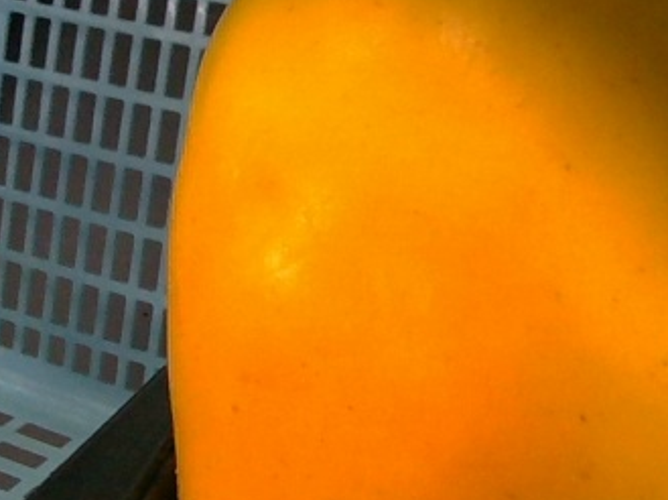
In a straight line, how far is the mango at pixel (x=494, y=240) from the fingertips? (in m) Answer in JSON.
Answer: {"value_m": 0.041}
